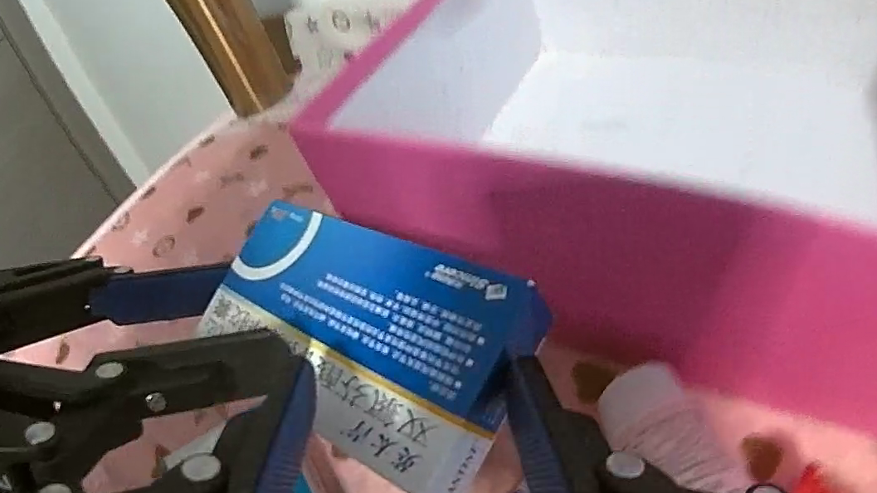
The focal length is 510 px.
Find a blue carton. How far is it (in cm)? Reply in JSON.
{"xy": [406, 334], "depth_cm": 12.8}
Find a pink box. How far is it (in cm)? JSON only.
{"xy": [757, 161], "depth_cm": 23.2}
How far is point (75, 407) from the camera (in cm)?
9.2
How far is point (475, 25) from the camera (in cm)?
29.5
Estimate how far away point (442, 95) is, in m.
0.28
